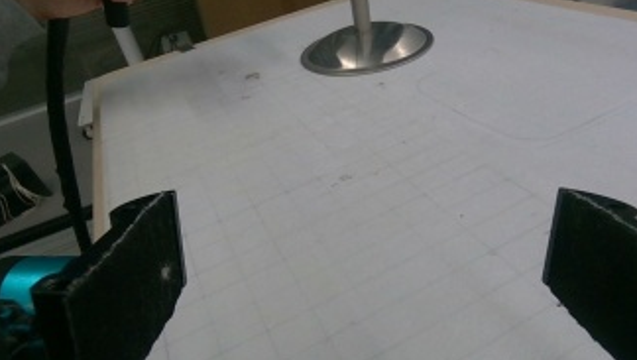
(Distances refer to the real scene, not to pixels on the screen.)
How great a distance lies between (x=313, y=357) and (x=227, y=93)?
0.33 metres

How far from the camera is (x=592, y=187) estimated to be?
0.786 ft

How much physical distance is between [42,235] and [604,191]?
5.812 ft

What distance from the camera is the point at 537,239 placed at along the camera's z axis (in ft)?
0.71

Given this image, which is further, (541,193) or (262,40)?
(262,40)

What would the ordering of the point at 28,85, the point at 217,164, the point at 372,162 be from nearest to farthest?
1. the point at 372,162
2. the point at 217,164
3. the point at 28,85

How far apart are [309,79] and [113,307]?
15.69 inches

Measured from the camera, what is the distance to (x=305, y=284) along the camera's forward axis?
21.9cm

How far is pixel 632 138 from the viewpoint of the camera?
27.0 cm

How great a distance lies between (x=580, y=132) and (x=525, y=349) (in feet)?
0.58

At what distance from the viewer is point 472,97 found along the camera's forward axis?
1.151ft

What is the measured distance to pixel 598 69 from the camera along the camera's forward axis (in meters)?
0.35

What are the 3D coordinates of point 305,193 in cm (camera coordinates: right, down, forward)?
(-0.9, 0.9, 28.4)

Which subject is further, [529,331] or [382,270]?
[382,270]

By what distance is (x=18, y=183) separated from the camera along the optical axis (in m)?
1.74

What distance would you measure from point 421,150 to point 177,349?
200 millimetres

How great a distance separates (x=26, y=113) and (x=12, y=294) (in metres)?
3.12

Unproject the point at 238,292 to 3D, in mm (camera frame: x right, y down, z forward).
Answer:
(-42, 59, 223)

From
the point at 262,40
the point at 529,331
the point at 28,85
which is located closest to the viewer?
the point at 529,331

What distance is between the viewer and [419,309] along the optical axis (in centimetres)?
19.4

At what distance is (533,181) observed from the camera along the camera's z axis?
0.830 feet

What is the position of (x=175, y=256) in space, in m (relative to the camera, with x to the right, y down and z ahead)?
(-0.031, 0.017, 0.094)

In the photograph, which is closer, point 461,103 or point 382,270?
point 382,270
